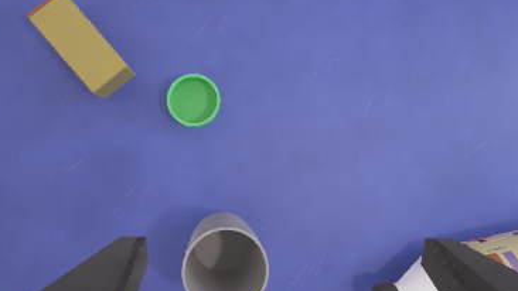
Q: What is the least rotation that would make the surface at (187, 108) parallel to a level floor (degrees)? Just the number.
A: 0
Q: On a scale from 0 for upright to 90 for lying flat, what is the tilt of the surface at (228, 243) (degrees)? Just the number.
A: 90
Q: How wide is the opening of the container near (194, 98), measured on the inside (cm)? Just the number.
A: 3.7
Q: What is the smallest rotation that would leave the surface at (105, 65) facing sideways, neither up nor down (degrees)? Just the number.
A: 90
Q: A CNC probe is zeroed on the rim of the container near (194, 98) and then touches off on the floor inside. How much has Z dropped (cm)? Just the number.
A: 2.1
